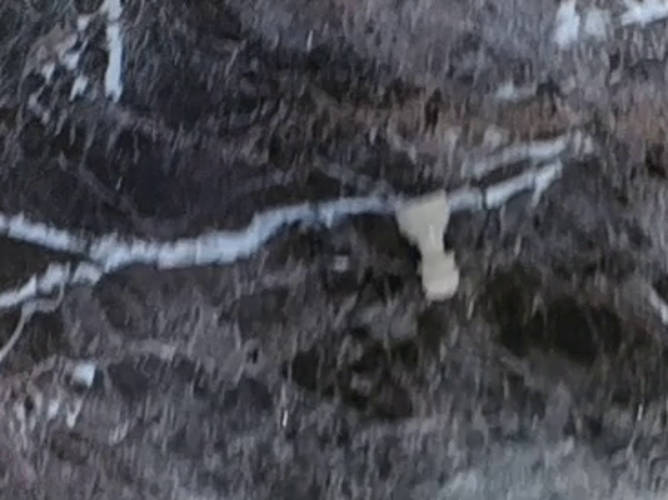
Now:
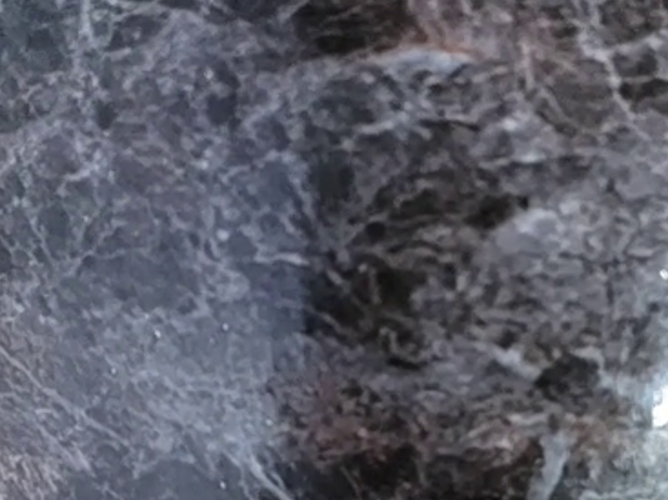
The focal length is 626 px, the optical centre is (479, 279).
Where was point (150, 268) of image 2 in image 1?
[304, 496]
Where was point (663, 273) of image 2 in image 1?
[507, 499]
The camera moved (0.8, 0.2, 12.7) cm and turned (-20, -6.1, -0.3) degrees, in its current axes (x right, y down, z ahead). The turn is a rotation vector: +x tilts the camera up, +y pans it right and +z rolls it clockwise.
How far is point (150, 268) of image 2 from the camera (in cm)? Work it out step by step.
Match in image 1: (304, 496)
Lens distortion: too large to triangulate
Estimated depth ≈ 7.2 cm
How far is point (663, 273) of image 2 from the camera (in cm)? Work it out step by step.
Match in image 1: (507, 499)
Lens distortion: too large to triangulate
Estimated depth ≈ 7.2 cm
